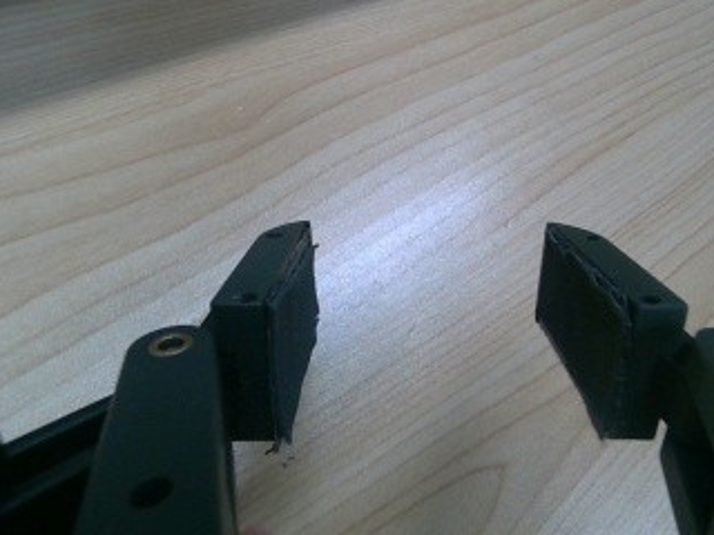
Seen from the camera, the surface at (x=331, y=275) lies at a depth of five inches.
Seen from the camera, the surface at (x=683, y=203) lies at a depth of seven inches.
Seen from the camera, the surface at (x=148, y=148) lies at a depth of six inches.
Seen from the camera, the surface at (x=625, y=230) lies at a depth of six inches.
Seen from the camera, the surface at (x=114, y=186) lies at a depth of five inches.
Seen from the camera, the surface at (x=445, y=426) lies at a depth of five inches.
